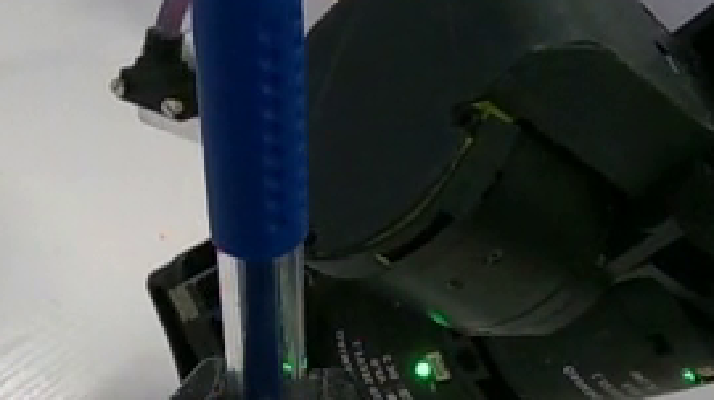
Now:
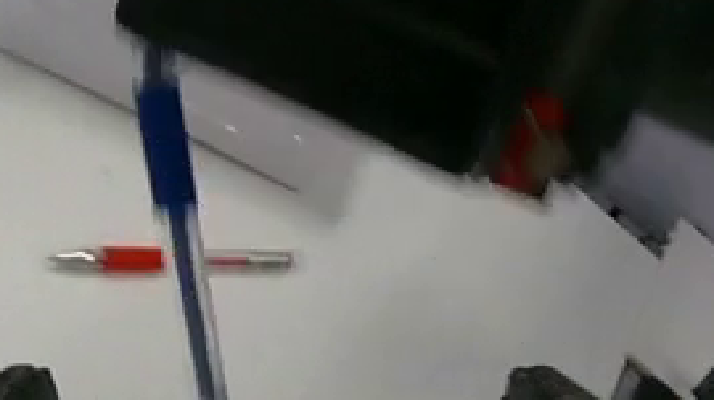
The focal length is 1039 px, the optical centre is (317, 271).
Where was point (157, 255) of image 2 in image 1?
hidden
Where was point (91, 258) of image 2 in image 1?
hidden
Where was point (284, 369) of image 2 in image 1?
hidden
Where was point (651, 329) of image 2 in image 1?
out of view
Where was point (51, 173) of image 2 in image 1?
hidden
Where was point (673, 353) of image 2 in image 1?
out of view
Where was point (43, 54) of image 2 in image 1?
hidden
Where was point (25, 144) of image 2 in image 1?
hidden
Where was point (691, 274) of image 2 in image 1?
out of view
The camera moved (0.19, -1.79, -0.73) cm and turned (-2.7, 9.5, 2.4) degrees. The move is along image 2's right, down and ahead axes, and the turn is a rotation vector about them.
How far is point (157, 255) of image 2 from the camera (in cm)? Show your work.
In image 1: hidden, so can't triangulate
Depth by eye ≈ 46.7 cm
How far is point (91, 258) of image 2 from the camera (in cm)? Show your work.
In image 1: hidden, so can't triangulate
Depth by eye ≈ 45.1 cm
